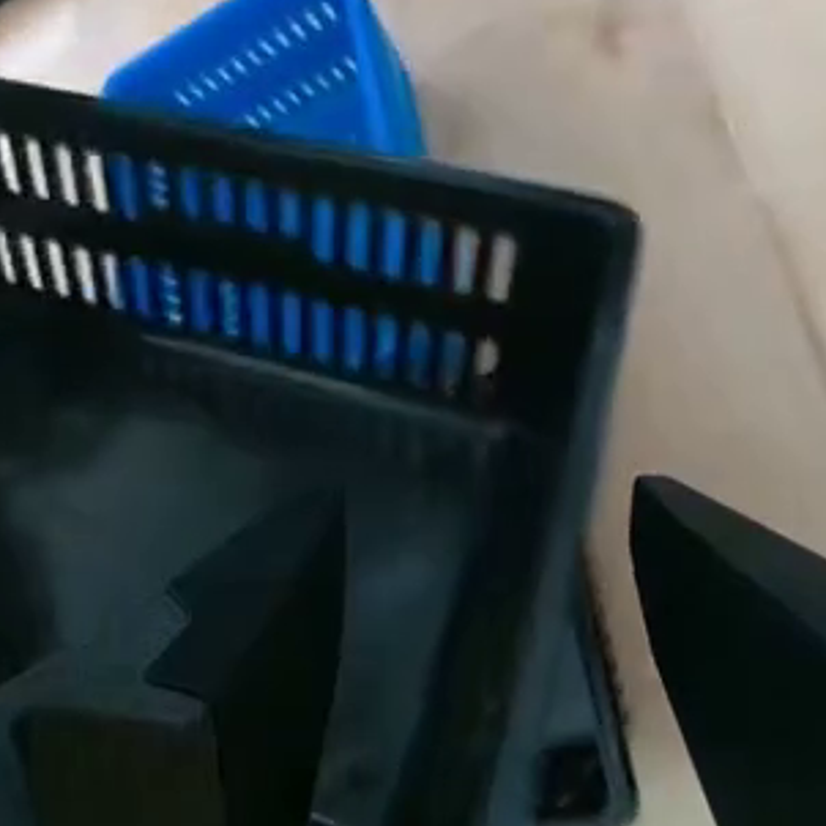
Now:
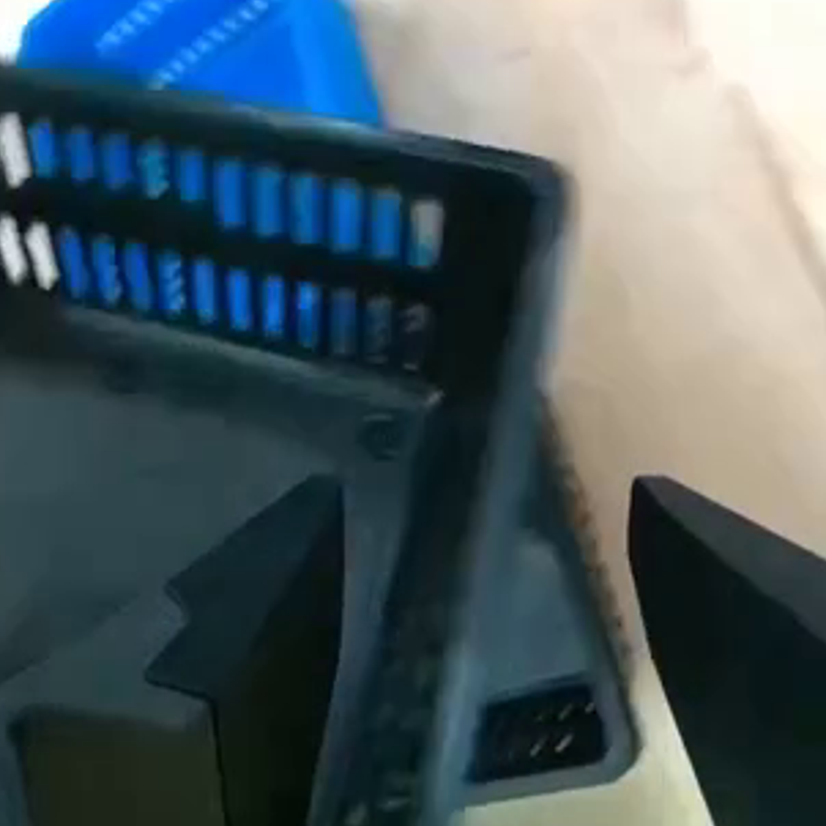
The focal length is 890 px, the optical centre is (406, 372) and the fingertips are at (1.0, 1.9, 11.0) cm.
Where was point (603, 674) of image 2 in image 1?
[609, 736]
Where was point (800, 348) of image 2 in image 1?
[810, 446]
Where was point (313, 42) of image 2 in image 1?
[381, 111]
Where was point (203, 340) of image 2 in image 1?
[288, 370]
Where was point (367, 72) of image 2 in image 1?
[427, 145]
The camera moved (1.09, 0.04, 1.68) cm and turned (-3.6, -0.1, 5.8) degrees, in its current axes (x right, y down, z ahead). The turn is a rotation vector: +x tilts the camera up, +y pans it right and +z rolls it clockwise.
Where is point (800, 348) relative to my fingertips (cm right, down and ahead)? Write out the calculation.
Same point in image 1: (810, 446)
Lens distortion: small, but the parallax is too slight for a reliable depth
Estimated depth ≈ 22.5 cm
Right of the camera = (x − centre x) × depth ÷ focal length = (800 − 406) × 22.5 ÷ 890 = 10.0 cm
Down from the camera = (y − centre y) × depth ÷ focal length = (348 − 372) × 22.5 ÷ 890 = -0.6 cm
From the fingertips = (right, down, depth) − fingertips = (10.0, -0.6, 22.5) − (1.0, 1.9, 11.0) = (9.0, -2.5, 11.5) cm
Between the fingers? no
